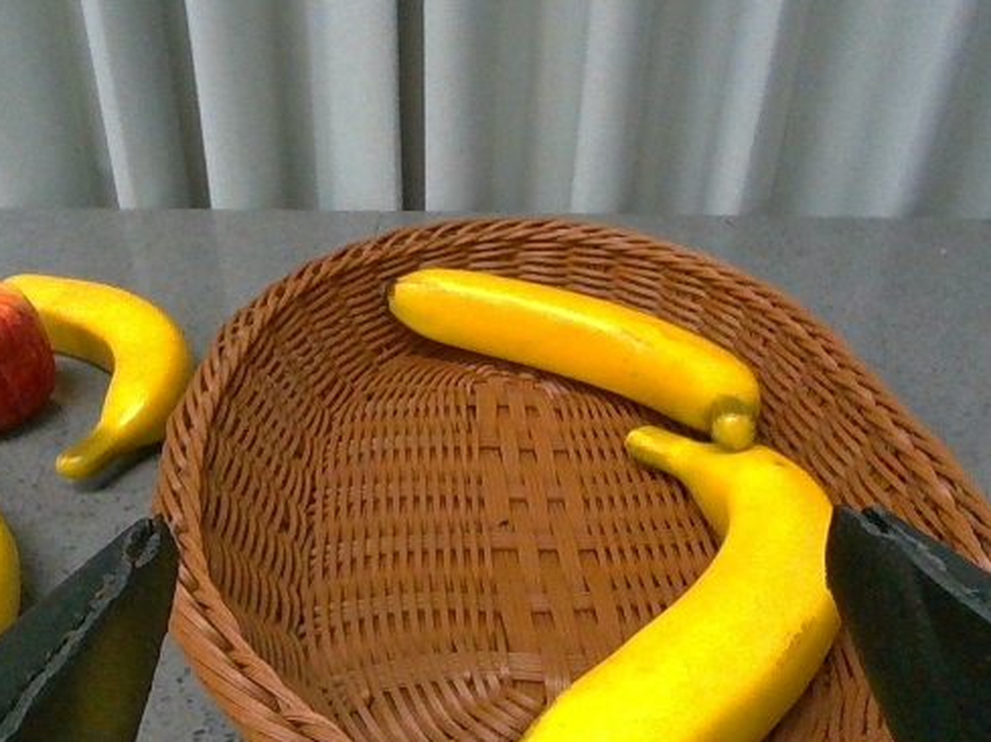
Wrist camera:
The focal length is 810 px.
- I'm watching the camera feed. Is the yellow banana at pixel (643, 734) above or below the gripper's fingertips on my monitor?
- Below
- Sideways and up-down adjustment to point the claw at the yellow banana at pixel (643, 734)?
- Right: 4.7 centimeters, then down: 10.7 centimeters
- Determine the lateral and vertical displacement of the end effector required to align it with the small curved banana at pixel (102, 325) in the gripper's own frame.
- Left: 16.4 centimeters, then down: 12.1 centimeters
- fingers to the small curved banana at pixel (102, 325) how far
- 34.5 centimeters
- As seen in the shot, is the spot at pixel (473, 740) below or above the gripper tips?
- Below
